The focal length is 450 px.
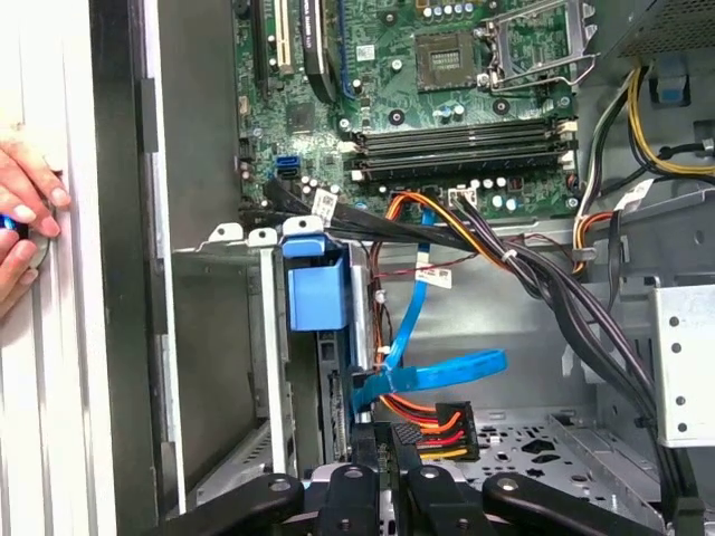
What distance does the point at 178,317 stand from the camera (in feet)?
0.752

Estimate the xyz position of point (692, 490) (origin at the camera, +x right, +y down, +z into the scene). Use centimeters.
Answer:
(13.3, 8.6, 17.2)

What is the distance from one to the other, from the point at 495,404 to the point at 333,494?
259mm

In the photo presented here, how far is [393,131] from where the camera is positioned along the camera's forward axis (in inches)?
12.79

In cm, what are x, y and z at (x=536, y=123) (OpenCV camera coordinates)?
(12.7, -10.4, 30.7)

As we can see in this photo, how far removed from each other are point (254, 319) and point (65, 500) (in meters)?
0.226

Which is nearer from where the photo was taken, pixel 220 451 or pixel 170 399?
pixel 170 399

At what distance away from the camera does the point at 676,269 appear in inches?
8.17

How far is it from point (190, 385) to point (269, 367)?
70 millimetres

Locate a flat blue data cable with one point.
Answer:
(448, 367)

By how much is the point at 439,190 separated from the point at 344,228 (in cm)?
8.4

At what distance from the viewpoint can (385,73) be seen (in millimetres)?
326

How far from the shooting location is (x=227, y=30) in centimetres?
33.0

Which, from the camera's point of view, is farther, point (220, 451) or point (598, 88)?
point (598, 88)

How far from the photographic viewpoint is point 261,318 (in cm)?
34.9

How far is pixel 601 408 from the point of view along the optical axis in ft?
0.989

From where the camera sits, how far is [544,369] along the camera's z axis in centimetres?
32.7

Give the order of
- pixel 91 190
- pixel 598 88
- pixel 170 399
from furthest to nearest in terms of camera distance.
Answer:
pixel 91 190 > pixel 598 88 > pixel 170 399
